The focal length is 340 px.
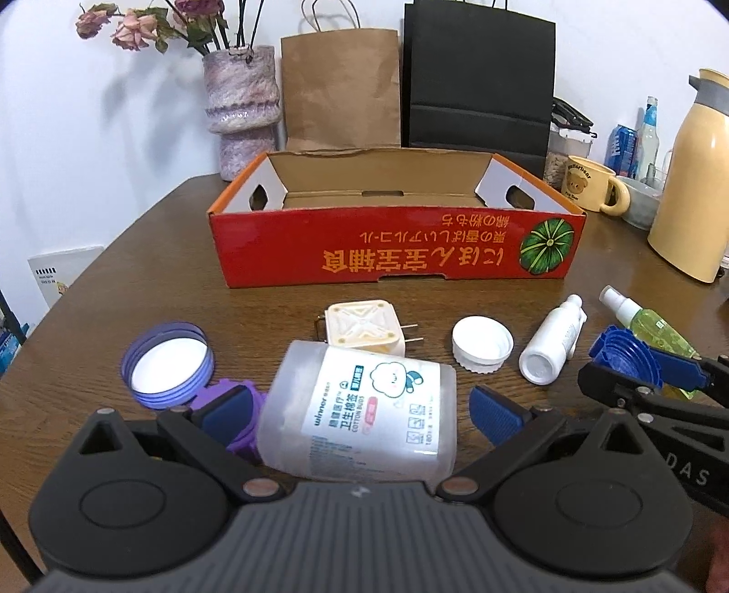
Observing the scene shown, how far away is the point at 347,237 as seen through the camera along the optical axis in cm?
25.6

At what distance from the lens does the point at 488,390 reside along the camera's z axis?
0.128 meters

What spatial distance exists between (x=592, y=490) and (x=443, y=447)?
80mm

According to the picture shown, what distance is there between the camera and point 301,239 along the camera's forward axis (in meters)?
0.255

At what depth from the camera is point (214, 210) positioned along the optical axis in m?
0.242

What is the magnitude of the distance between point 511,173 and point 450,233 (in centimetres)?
20.8

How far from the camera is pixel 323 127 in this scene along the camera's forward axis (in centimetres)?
53.1

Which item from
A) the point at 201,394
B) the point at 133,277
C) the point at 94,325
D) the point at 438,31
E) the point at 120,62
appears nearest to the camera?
the point at 201,394

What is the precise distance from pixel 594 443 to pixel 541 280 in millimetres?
260

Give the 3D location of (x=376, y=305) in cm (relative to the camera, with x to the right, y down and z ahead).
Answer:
(0.9, 0.0, 20.9)

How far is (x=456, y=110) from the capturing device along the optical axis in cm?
47.0

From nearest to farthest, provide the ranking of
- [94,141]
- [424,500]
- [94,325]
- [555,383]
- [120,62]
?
1. [424,500]
2. [555,383]
3. [94,325]
4. [120,62]
5. [94,141]

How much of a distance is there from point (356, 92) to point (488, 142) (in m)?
0.236

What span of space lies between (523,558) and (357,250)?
0.795 ft

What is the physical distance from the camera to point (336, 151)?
1.388ft

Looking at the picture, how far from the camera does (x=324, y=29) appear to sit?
1.533ft

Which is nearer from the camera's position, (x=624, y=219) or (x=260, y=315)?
(x=260, y=315)

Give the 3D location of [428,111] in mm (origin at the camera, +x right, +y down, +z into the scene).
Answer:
(105, -308, 472)

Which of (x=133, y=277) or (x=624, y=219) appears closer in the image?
(x=133, y=277)

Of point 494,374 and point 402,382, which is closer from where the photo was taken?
point 402,382

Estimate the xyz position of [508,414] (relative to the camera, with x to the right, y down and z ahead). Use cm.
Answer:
(5.0, 3.7, 10.4)

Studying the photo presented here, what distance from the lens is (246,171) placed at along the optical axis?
332 millimetres

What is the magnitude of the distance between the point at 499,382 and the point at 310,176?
0.366 meters
